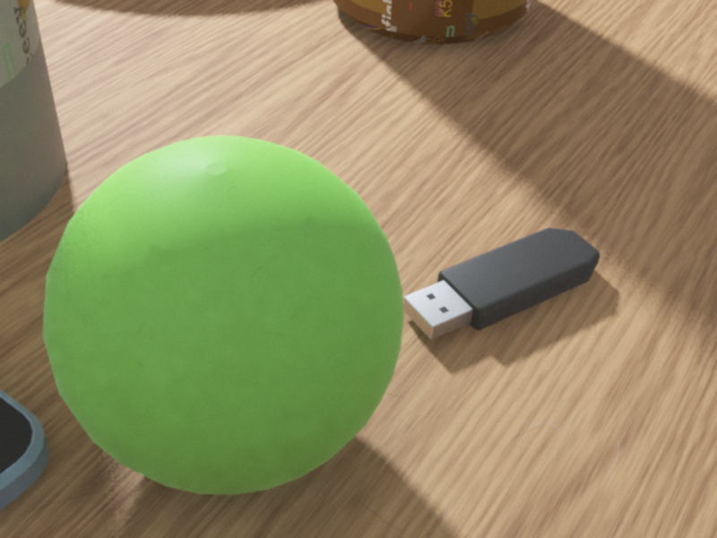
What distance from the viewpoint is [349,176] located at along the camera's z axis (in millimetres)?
267

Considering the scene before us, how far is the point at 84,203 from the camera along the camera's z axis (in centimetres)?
16.3

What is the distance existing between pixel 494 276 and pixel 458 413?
1.56 inches

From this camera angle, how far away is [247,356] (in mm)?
142

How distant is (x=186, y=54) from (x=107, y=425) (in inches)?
7.66

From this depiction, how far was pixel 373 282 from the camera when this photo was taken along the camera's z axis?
156 mm

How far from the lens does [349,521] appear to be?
180 millimetres

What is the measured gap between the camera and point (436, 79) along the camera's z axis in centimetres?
31.0

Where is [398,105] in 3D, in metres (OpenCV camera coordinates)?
(0.013, -0.053, 0.297)

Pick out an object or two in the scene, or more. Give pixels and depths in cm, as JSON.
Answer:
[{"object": "ball", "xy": [223, 315], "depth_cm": 14.1}]

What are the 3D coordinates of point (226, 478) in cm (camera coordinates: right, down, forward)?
(-2.2, 3.5, 15.5)

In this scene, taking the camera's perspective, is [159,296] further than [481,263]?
No

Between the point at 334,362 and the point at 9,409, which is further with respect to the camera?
the point at 9,409

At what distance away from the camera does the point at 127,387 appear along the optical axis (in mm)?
145

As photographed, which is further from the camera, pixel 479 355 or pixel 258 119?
pixel 258 119

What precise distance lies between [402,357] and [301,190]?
71mm

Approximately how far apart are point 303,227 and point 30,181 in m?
0.121

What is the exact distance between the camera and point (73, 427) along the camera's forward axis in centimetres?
19.5
